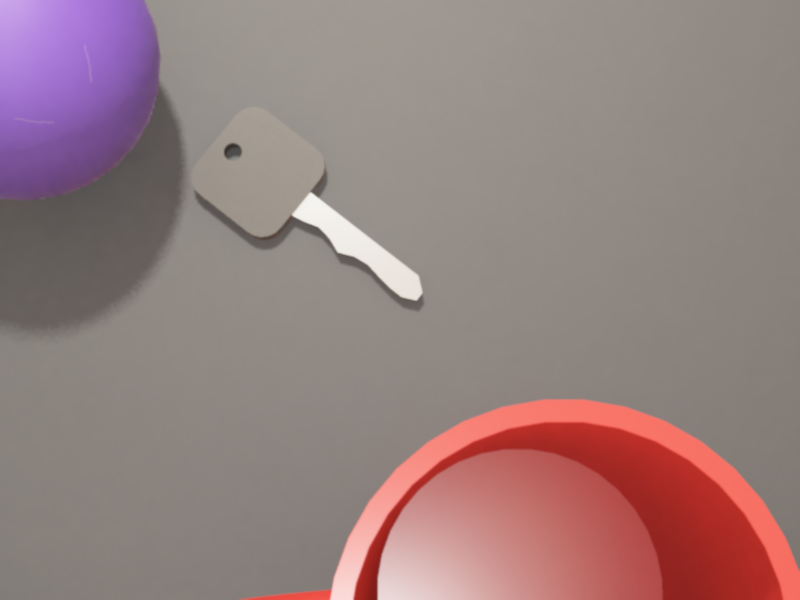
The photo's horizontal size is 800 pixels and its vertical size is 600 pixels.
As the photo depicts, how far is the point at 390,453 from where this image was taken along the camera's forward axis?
28.4 cm

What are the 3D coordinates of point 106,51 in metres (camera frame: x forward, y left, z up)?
(0.251, 0.056, 0.047)

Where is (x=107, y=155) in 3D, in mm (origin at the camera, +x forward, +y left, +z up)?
(263, 58, 29)

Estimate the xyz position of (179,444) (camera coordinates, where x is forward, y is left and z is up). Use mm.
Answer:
(285, 48, -31)

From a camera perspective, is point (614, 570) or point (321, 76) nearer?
point (614, 570)

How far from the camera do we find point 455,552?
276mm

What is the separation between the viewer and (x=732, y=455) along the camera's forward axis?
282 mm

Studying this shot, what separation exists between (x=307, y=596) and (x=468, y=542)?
0.04 meters

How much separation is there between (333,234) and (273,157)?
0.02 metres

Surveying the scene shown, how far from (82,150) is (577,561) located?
131mm

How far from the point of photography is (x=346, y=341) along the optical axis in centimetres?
28.8

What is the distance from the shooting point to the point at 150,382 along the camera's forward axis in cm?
28.7

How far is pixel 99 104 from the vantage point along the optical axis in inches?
9.95

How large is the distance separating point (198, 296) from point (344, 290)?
0.105 ft

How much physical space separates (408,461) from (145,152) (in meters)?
0.14

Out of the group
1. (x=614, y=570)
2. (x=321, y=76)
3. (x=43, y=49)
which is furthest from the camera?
(x=321, y=76)

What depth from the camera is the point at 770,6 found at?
29.7 cm

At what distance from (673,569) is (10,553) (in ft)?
0.46

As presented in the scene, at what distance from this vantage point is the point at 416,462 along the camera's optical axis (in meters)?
0.18

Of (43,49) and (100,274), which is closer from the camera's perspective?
(43,49)

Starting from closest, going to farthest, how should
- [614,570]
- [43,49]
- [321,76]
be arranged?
[43,49], [614,570], [321,76]

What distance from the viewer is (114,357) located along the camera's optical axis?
0.29 meters
